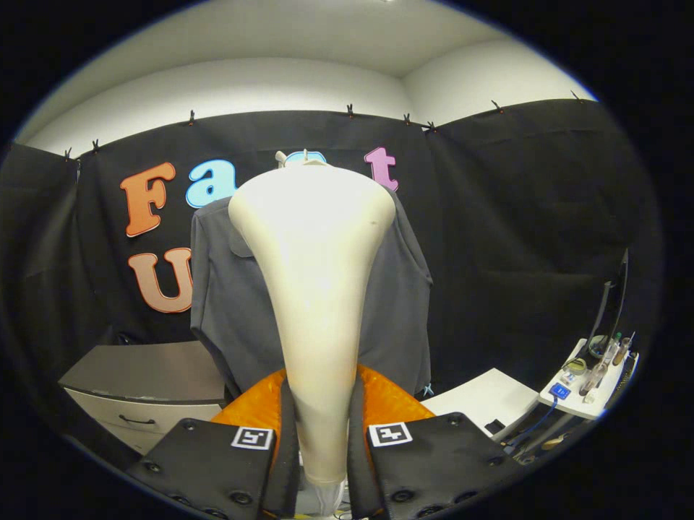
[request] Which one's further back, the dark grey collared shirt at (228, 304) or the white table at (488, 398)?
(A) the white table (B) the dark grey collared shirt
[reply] (A)
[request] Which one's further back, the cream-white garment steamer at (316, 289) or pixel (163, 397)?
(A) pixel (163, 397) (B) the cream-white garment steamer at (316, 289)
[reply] (A)
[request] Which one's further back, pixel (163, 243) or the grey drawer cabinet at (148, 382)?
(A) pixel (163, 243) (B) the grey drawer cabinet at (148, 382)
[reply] (A)
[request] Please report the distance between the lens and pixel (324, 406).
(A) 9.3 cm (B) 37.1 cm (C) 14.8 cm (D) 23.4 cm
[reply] (A)
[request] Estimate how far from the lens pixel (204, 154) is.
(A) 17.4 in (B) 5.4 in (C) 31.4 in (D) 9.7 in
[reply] (C)
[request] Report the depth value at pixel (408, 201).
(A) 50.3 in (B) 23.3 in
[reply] (A)
